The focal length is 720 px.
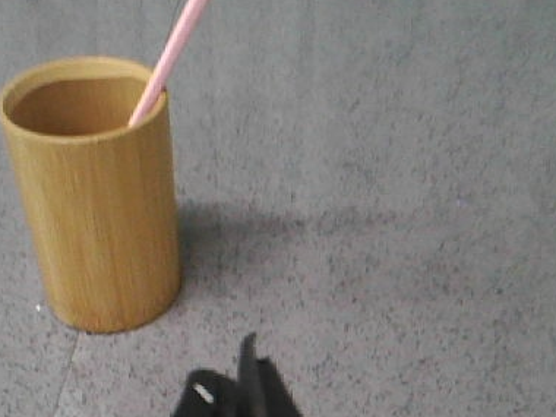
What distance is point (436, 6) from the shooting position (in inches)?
28.45

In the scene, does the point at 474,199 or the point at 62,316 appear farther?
the point at 474,199

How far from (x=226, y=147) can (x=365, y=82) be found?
0.145 metres

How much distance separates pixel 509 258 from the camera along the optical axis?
17.65 inches

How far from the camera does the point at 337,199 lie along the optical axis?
490 mm

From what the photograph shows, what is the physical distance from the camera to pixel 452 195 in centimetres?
49.5

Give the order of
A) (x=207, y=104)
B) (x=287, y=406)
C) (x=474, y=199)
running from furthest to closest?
(x=207, y=104), (x=474, y=199), (x=287, y=406)

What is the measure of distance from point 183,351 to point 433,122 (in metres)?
0.285

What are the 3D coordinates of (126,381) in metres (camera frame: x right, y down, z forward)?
(-0.079, 0.091, 0.371)

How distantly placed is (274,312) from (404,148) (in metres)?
0.188

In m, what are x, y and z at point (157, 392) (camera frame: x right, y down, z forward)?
(-0.062, 0.095, 0.366)

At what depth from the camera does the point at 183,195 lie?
19.36 inches

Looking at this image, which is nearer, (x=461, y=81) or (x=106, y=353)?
(x=106, y=353)

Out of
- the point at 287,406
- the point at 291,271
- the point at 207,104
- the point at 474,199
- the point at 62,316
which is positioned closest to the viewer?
the point at 287,406

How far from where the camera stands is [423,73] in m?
0.621

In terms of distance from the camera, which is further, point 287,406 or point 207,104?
point 207,104

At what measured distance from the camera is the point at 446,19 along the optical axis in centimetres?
70.0

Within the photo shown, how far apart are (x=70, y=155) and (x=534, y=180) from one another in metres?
0.329

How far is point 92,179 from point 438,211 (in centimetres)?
24.6

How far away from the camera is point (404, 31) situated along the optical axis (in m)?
0.681

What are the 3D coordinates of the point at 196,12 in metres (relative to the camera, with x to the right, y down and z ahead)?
(-0.036, -0.087, 0.322)

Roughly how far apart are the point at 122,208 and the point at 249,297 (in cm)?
11.1

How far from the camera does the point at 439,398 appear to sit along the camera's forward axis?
36.9 centimetres
